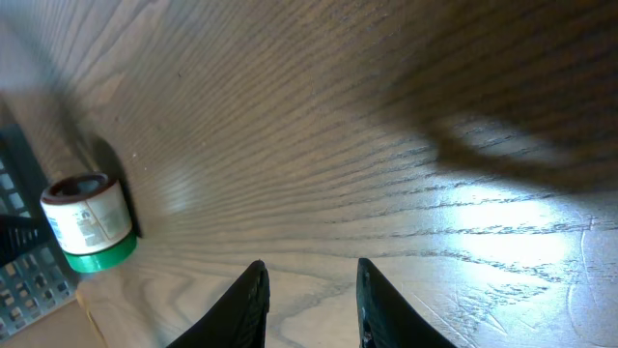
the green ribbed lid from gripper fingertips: 324 mm
